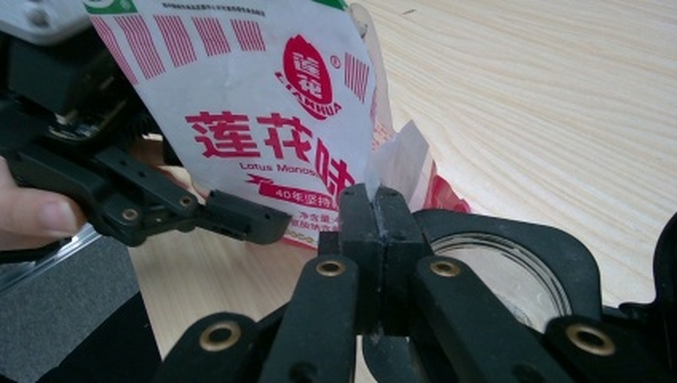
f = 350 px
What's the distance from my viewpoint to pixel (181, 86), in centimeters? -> About 13.6 centimeters
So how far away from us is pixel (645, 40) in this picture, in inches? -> About 11.7 inches
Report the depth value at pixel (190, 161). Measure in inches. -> About 6.3 inches
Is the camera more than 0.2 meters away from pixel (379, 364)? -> No
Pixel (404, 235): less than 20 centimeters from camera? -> Yes
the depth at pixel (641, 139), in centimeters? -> About 23.9 centimeters
